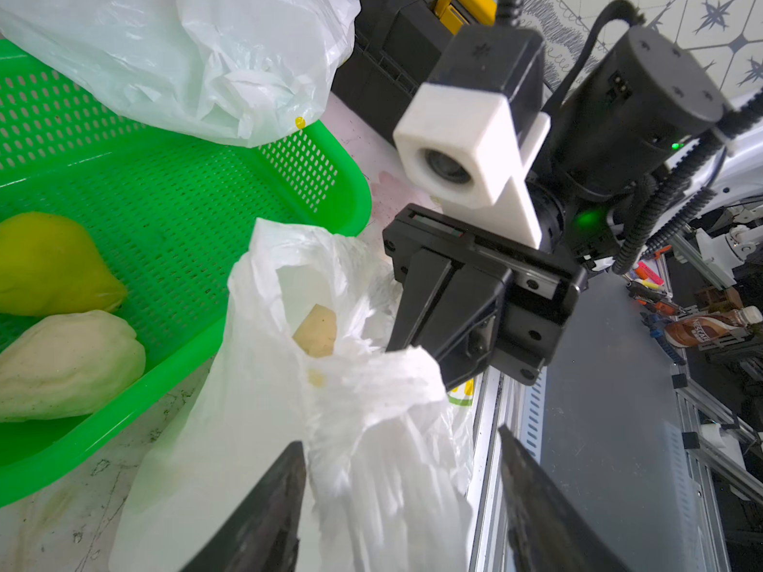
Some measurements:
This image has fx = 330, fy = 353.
How must the green basket at <172, 203> translate in the camera frame (left/right, up/down, forward/back) to arrive where the green pear at <37, 264> is?
Answer: 0.6 centimetres left; 6.4 centimetres down; 12.3 centimetres back
Compared with the bumpy pale pear at <61, 365>, is the green basket at <172, 203> farther from the camera or closer to it?
Answer: farther
From the camera's view, is the bumpy pale pear at <61, 365> positioned to the right of the gripper? Answer yes or no.
Answer: no
To get to the bumpy pale pear at <61, 365>, what vertical direction in the photo does the green pear at <37, 264> need to move in?
Answer: down
